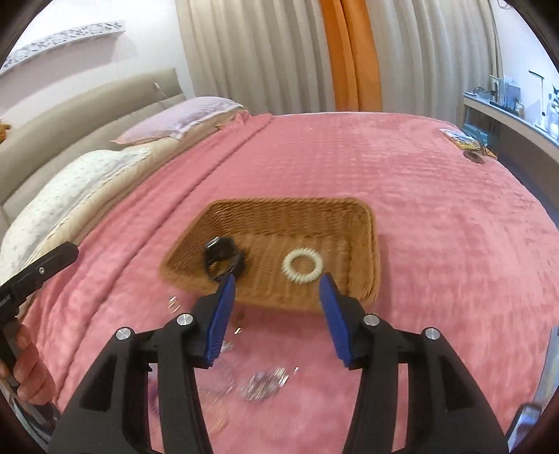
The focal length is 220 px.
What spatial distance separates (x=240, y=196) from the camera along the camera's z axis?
19.91 inches

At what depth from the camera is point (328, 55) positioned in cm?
132.6

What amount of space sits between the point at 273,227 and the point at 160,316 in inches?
9.41

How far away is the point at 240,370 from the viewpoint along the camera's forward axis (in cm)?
20.4

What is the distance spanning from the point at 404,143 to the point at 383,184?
0.34 metres

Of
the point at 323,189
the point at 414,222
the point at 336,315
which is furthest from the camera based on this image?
the point at 323,189

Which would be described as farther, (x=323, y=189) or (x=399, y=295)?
(x=323, y=189)

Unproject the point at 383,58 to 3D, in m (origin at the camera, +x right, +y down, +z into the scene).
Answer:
(0.867, -1.400, 1.221)

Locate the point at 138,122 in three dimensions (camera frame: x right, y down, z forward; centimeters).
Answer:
(-91.4, -68.1, 105.6)

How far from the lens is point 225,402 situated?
17.2cm

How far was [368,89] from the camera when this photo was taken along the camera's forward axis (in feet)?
4.71

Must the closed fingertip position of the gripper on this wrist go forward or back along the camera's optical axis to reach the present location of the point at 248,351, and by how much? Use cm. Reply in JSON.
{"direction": "forward", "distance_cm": 9.3}

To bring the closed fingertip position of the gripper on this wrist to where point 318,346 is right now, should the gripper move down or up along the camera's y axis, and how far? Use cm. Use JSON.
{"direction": "down", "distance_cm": 9.8}

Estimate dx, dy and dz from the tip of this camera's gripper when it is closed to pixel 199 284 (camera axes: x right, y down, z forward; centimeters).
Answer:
(-9.6, 3.2, 11.0)

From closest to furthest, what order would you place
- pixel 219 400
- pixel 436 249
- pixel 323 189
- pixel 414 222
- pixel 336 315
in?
pixel 336 315
pixel 219 400
pixel 436 249
pixel 414 222
pixel 323 189

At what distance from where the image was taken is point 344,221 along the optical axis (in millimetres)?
322

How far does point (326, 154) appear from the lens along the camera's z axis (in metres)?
0.62

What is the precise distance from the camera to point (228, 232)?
396 mm

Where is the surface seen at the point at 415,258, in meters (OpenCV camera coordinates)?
(0.205, 0.047, 0.273)

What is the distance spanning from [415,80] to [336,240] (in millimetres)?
1884

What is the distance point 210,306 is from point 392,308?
0.750 ft

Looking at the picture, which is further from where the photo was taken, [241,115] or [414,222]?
[241,115]

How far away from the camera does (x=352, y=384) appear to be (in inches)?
6.67

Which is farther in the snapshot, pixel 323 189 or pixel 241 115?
pixel 241 115

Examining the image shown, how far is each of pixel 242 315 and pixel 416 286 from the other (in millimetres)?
237

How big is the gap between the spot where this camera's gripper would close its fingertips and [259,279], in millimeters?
174
